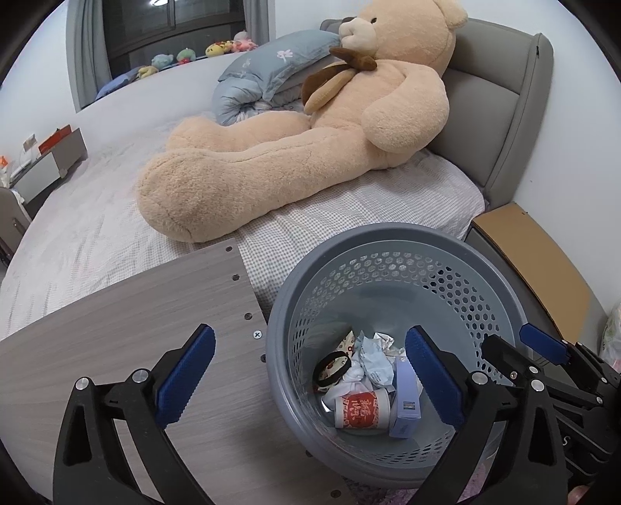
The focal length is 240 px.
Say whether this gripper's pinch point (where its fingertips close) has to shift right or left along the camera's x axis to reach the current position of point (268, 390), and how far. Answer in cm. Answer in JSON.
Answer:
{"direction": "left", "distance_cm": 3.4}

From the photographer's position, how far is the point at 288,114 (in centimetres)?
64.4

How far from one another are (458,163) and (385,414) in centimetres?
78.2

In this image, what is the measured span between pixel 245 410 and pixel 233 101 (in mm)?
1040

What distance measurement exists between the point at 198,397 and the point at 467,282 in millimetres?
313

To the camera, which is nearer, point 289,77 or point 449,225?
point 449,225

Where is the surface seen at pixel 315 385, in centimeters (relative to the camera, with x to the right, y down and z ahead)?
(0.8, 19.7, 33.9)

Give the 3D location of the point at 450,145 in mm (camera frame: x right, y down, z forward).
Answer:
(480, -394, 646)

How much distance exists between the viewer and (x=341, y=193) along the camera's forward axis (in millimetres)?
529

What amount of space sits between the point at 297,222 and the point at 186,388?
41.0 centimetres

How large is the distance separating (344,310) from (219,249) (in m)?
0.19

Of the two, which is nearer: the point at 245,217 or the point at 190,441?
the point at 190,441

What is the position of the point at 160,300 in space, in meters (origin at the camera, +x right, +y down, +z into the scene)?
(-0.168, 0.045, 0.226)

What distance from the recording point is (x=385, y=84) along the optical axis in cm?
47.8

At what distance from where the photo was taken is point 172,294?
231 mm

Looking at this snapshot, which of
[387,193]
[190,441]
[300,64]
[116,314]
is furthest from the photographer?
[300,64]

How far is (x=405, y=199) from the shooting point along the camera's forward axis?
533 millimetres

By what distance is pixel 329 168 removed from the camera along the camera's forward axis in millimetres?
462

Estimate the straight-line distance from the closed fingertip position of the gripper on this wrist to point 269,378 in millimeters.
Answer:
66

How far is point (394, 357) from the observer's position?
368mm

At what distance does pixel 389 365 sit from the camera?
32.6 cm

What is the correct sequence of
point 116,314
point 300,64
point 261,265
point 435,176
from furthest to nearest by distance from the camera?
point 300,64
point 435,176
point 261,265
point 116,314

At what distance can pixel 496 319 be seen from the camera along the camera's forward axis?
20.7cm

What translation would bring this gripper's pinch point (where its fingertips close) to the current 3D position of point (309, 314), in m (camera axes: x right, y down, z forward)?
(-0.001, 0.024, 0.125)

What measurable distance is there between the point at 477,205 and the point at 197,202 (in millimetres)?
700

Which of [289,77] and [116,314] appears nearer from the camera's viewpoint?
[116,314]

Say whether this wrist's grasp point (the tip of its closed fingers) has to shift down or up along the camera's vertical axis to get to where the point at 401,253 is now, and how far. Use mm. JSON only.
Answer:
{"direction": "up", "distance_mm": 43}
